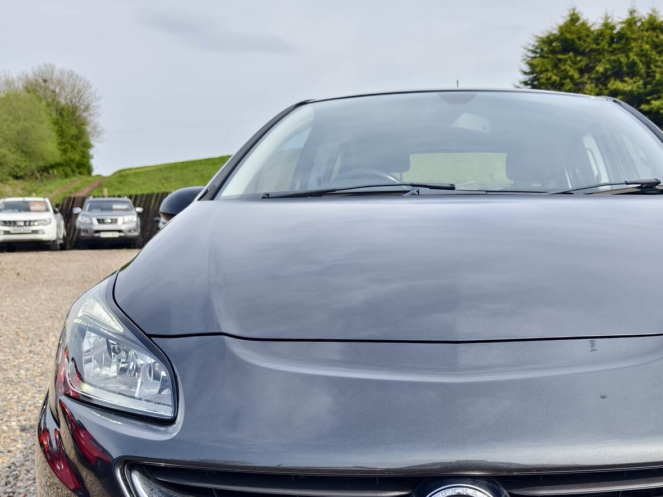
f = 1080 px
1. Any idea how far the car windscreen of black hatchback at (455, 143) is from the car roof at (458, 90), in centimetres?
Close to 43.8 centimetres.
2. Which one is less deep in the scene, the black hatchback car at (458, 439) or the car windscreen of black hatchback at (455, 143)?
The black hatchback car, it seems.
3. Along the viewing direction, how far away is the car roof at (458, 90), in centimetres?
Somewhere near 340.2 centimetres.
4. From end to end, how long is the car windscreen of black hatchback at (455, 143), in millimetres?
About 1197 millimetres, I think.
